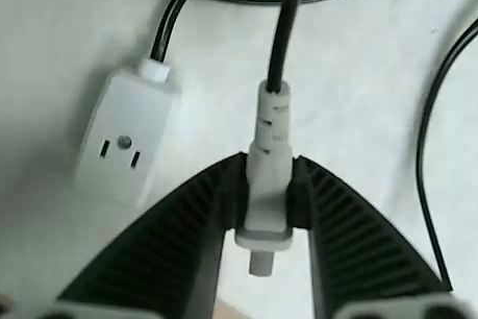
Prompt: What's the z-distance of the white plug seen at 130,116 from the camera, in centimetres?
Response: 17.5 centimetres.

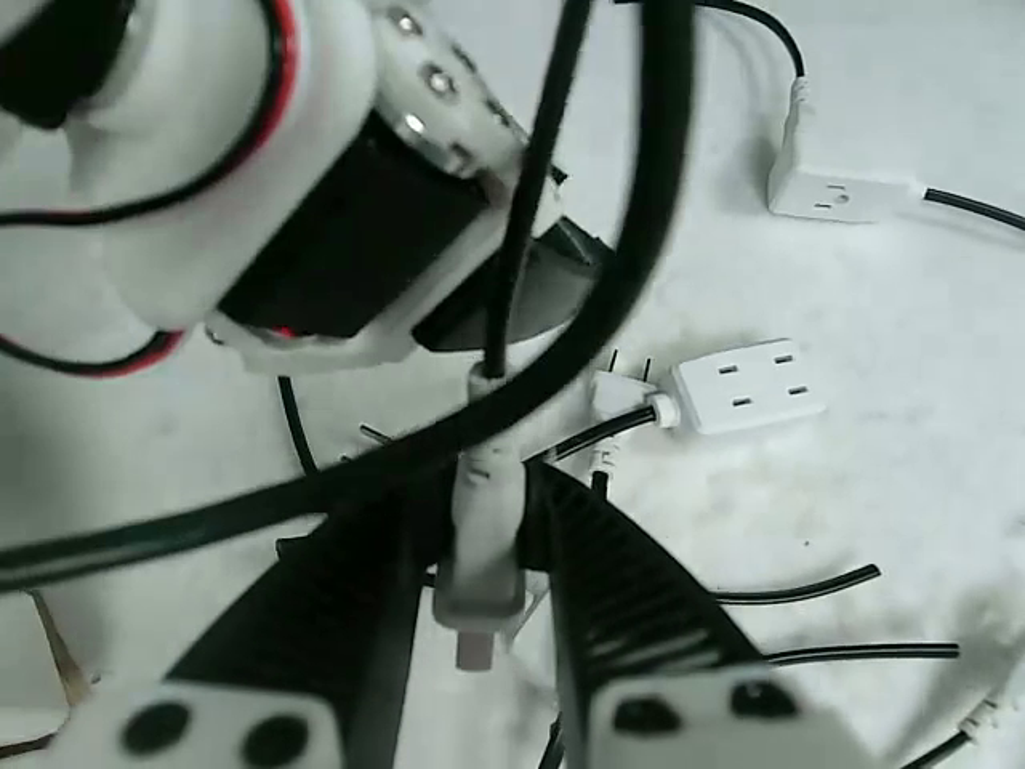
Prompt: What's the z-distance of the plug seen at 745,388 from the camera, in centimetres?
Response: 25.3 centimetres.

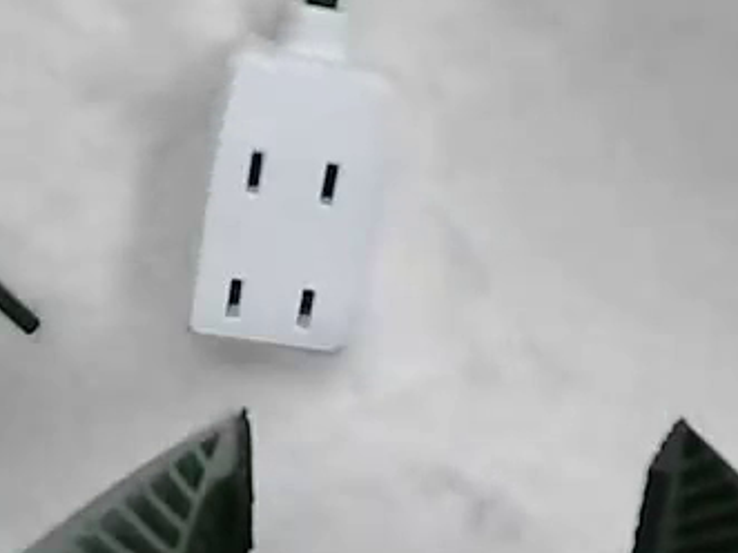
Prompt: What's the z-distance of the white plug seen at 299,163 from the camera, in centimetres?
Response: 16.1 centimetres.

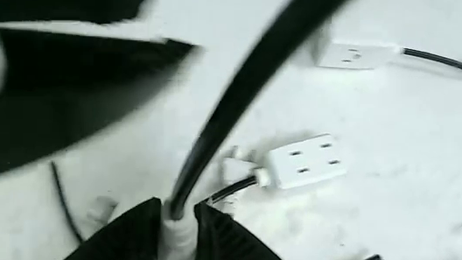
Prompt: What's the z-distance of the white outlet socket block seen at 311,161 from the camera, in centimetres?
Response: 25.3 centimetres.

